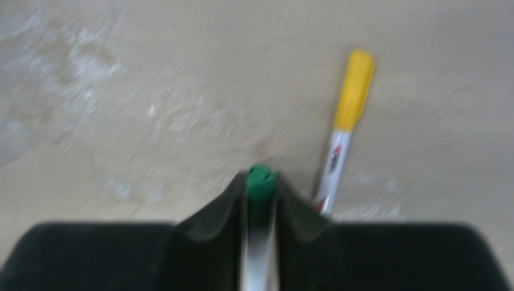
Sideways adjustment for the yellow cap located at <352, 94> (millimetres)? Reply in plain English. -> The left/right gap between the gripper fingers and the yellow cap located at <352, 94> measures 50 millimeters to the right.
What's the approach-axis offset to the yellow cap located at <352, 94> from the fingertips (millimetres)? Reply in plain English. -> The remaining forward travel before the fingers are even with the yellow cap located at <352, 94> is 29 millimeters.
